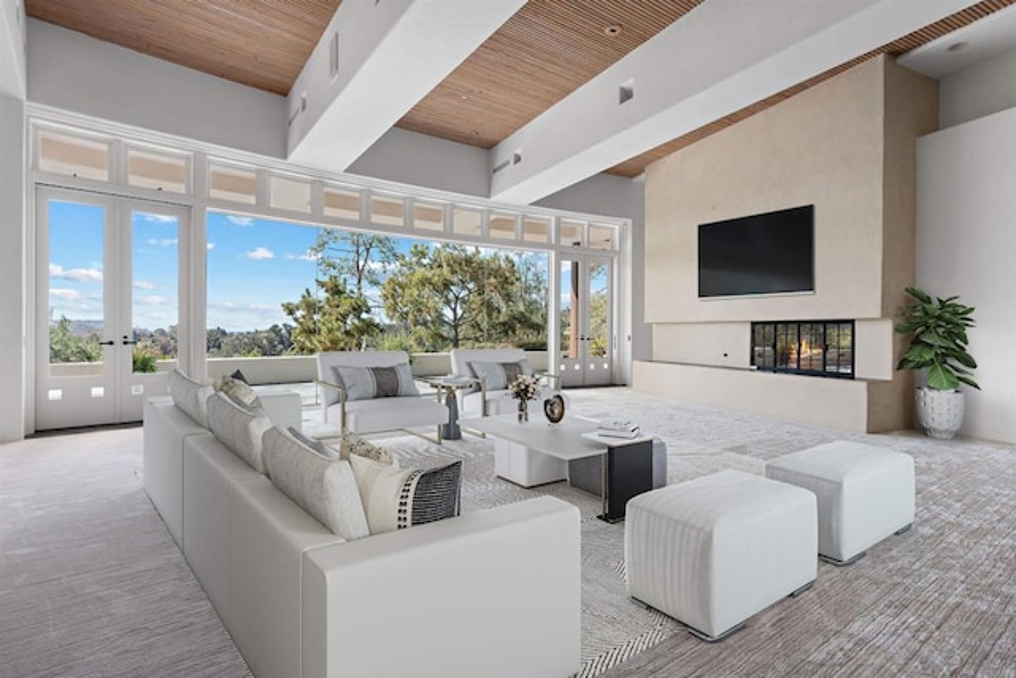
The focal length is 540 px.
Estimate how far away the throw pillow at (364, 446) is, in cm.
180.1
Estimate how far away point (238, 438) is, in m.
2.164
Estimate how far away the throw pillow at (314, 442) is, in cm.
207.6
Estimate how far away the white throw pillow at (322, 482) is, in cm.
152.0
